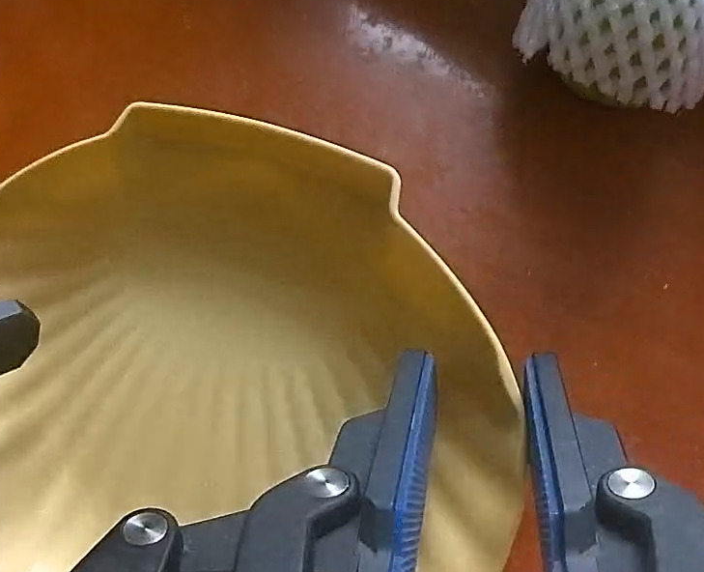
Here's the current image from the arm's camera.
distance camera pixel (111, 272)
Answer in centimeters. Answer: ~15.1 centimeters
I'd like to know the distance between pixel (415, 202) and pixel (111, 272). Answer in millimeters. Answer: ~87 millimeters
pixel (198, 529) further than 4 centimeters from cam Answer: yep
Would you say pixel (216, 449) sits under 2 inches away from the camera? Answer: nope
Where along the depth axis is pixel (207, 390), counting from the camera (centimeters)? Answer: ~14.6 centimeters
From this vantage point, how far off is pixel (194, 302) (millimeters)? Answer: ~151 millimeters
